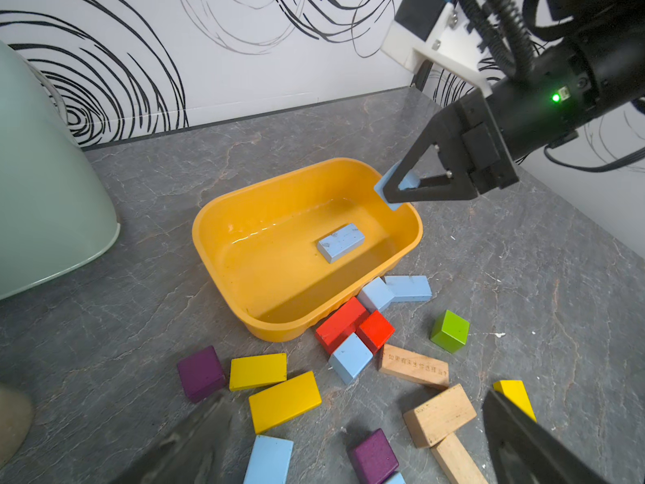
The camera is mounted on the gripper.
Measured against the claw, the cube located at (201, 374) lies left.
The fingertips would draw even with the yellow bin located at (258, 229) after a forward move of 0.259 metres.
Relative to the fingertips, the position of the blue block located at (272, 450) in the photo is lower.
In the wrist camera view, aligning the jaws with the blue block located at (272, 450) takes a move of 0.064 metres to the left and 0.141 metres down.
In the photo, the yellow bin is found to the left of the gripper.
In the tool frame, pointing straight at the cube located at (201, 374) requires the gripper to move down.
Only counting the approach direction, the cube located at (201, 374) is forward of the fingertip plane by 0.094 metres.
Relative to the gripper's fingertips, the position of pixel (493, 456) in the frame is lower.
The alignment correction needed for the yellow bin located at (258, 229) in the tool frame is 0.124 metres to the left and 0.057 metres down.
